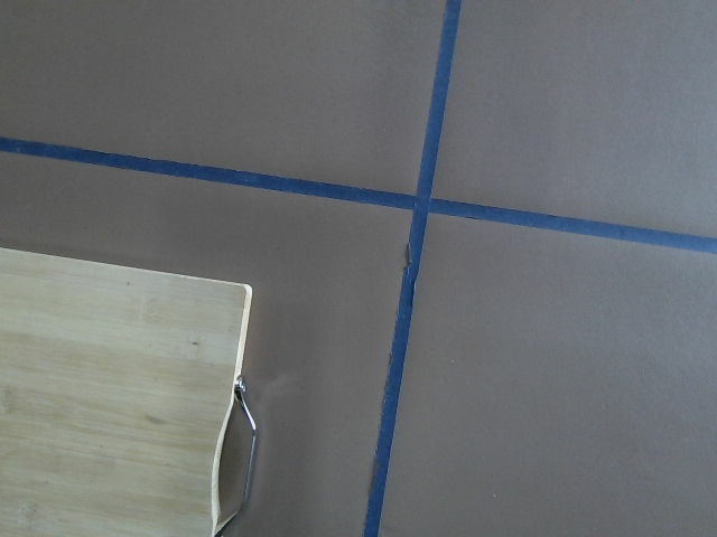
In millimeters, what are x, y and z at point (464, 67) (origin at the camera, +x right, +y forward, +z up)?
(73, 362, 139)

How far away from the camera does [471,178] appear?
36.1 centimetres

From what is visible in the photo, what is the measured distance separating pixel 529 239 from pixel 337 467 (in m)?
0.21

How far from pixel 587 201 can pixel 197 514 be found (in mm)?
342

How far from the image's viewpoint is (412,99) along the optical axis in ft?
1.19

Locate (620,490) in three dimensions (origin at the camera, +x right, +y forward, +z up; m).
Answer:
(0.180, 0.357, -0.155)

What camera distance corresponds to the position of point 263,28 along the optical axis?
1.200ft

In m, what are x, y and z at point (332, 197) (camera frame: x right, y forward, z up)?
(-0.019, 0.364, 0.049)

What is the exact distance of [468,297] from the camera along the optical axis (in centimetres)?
36.1

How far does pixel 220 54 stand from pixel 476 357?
0.28 meters

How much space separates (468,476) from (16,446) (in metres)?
0.31

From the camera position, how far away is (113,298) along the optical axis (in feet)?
1.16

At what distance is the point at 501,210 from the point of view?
36.0 cm

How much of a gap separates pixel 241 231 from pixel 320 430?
151 mm

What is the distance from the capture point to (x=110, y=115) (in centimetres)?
36.9

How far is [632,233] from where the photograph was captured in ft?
1.17

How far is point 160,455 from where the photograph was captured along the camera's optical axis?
0.35 metres

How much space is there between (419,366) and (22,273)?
0.921 feet
